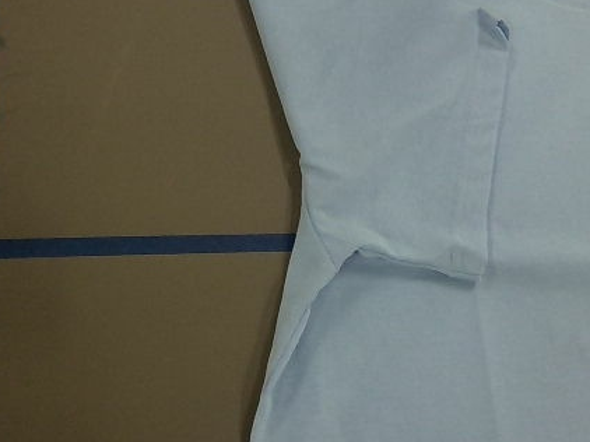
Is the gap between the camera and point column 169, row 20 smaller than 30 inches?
Yep.

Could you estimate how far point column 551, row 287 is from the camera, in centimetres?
About 39 centimetres.

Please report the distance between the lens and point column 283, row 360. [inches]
About 13 inches.

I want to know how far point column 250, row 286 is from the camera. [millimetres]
About 348 millimetres.

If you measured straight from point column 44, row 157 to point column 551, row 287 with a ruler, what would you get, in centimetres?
About 30 centimetres.

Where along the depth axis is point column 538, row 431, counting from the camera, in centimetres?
About 36 centimetres.

